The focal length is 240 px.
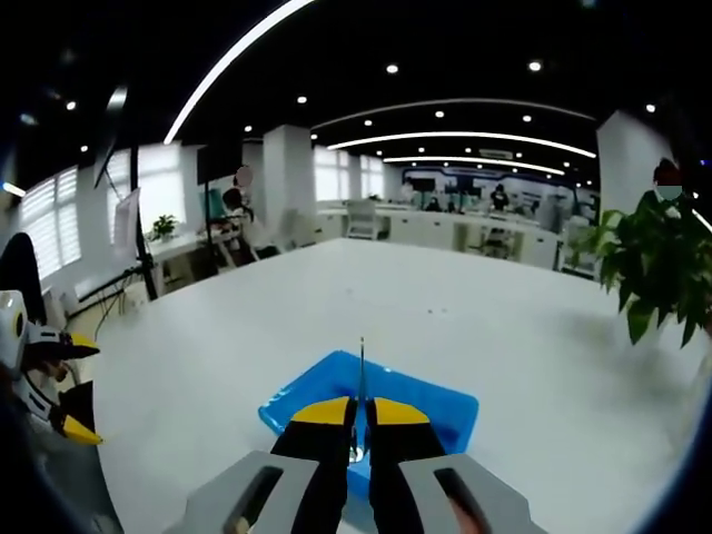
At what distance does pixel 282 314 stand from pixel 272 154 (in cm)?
429.8

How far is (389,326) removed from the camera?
0.41 m

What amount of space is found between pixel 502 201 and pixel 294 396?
17.891ft

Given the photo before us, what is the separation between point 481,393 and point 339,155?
6031mm

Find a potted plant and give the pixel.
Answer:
(652, 267)

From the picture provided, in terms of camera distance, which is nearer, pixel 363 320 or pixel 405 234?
pixel 363 320

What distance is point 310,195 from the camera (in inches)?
171.36

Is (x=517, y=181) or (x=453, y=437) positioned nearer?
(x=453, y=437)

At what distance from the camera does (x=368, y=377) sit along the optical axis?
240 millimetres

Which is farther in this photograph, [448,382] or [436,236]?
[436,236]

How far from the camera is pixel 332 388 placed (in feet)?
0.83

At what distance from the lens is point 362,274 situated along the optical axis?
0.67m

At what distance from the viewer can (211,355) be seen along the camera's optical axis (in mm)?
318

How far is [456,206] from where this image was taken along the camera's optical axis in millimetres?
4700

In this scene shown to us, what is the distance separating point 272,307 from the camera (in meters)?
0.48

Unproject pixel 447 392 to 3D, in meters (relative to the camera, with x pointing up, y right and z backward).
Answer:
(-0.099, 0.083, -0.193)

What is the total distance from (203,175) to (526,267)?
7.422ft

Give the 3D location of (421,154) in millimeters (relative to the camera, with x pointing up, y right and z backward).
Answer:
(3143, 1488, -4833)
